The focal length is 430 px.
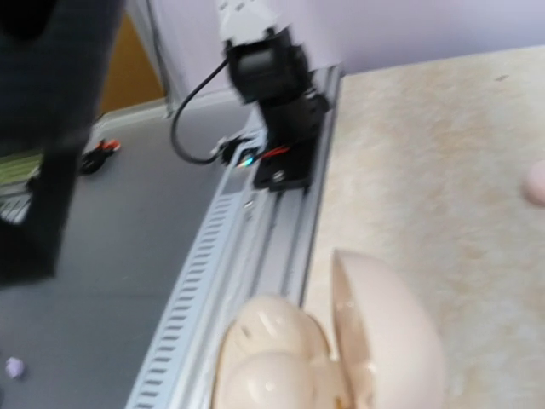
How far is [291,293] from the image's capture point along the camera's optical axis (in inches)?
14.46

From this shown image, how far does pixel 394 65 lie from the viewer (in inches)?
26.82

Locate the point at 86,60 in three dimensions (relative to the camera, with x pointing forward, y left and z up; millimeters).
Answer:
(63, 28, 22)

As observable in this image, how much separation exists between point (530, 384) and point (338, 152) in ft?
1.08

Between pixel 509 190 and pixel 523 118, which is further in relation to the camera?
pixel 523 118

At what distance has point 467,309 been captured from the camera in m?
0.30

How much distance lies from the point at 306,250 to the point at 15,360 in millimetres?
320

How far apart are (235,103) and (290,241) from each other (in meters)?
0.36

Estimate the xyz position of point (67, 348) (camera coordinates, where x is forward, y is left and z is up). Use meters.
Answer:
(0.397, 0.199, -0.143)

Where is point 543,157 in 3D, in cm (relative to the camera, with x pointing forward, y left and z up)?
(39.1, -27.6, 4.8)

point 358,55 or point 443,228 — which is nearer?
point 443,228

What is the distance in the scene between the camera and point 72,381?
0.36 meters

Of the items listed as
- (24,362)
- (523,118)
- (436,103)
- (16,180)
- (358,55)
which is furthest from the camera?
(16,180)

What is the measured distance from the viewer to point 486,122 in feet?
1.51

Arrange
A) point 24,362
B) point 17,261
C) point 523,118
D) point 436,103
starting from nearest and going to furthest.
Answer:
1. point 17,261
2. point 24,362
3. point 523,118
4. point 436,103

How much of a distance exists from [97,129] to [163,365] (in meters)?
0.61

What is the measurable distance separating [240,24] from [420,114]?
24.4cm

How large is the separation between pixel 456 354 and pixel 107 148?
2.031 feet

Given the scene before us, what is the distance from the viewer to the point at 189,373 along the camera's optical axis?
0.34m

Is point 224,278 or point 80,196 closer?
point 224,278

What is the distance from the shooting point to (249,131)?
61.8cm

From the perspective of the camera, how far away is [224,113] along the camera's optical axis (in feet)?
2.27

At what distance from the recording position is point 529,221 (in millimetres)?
339
